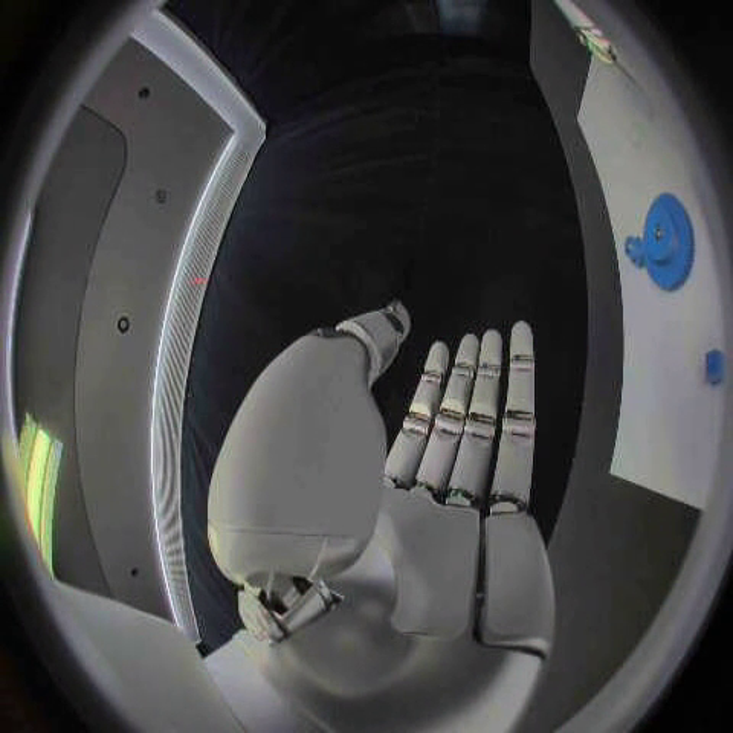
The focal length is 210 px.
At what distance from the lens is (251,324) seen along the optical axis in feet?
2.663

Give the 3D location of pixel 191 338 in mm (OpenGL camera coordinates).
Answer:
(-1267, 163, -1137)

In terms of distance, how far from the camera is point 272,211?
84.8cm

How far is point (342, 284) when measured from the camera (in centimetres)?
62.0

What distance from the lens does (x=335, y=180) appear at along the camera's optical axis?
690 mm

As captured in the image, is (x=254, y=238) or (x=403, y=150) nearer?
(x=403, y=150)

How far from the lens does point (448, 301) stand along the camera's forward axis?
1.647ft

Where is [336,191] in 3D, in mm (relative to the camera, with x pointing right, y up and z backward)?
(-126, 539, -678)

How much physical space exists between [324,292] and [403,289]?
267 millimetres

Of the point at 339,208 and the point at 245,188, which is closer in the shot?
the point at 339,208

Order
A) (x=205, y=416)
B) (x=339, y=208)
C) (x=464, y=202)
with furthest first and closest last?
(x=205, y=416) → (x=339, y=208) → (x=464, y=202)

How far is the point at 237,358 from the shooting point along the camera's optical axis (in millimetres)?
844

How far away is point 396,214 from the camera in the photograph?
563 mm

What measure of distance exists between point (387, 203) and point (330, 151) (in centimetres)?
45.3

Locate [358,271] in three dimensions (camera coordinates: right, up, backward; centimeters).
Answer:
(-3.5, 23.3, -60.1)

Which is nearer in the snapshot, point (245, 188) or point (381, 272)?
point (381, 272)

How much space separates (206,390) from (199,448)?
34.4 cm

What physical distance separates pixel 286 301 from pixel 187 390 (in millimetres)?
1176

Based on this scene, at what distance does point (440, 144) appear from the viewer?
1.682ft

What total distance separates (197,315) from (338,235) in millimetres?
1201

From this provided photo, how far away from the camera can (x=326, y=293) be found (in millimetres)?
644

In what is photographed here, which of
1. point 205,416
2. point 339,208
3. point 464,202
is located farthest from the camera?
point 205,416

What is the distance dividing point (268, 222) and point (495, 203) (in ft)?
3.181
